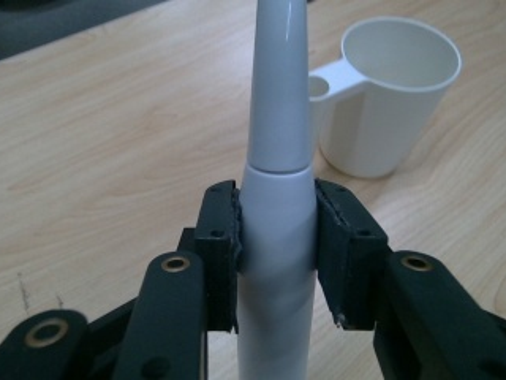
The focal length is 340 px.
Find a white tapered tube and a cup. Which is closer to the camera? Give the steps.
White tapered tube: at (277, 198), depth ≈ 8.7 cm
Cup: at (377, 91), depth ≈ 20.7 cm
Comparison: 8.7 < 20.7
Answer: white tapered tube
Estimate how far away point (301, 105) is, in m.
0.08
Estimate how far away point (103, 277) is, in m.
0.24
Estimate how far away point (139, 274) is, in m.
0.24
